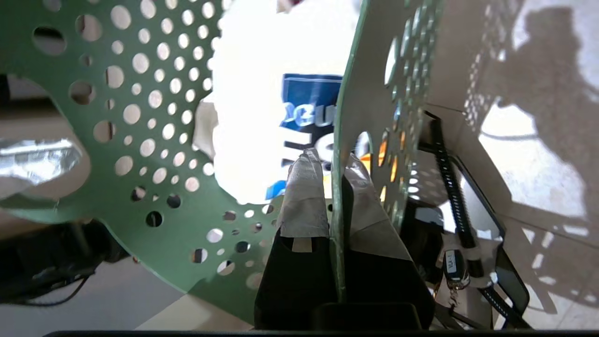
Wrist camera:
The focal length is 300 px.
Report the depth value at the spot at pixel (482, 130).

0.677 meters.

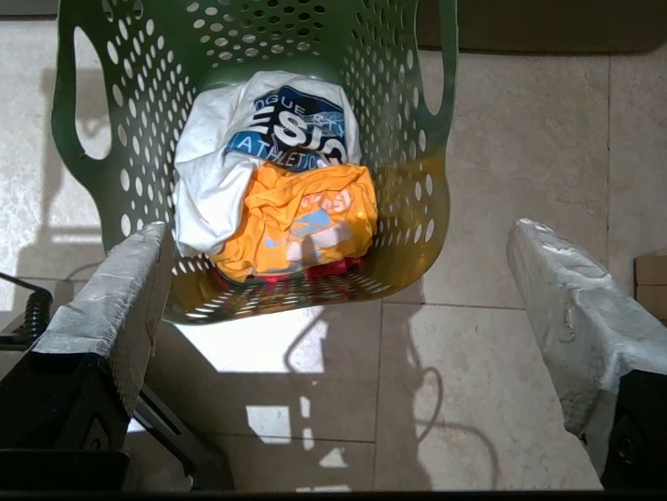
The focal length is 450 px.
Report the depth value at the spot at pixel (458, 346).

0.661 meters.

